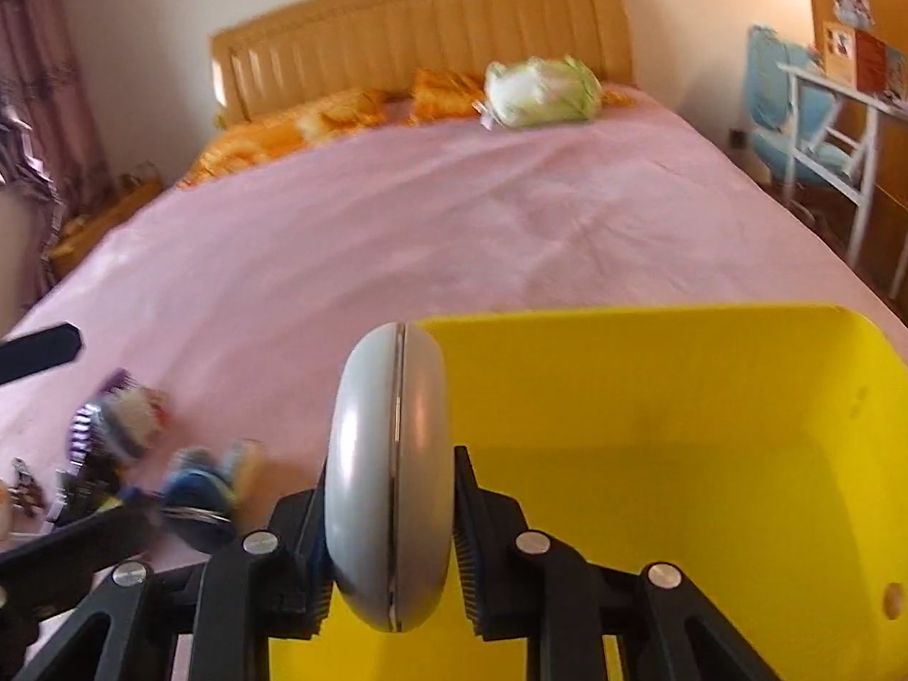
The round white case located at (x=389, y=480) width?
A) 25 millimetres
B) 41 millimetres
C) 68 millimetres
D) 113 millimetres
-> A)
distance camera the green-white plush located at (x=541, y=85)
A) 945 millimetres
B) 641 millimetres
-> A)
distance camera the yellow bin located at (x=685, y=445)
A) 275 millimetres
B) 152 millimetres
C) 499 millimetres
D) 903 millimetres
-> A)
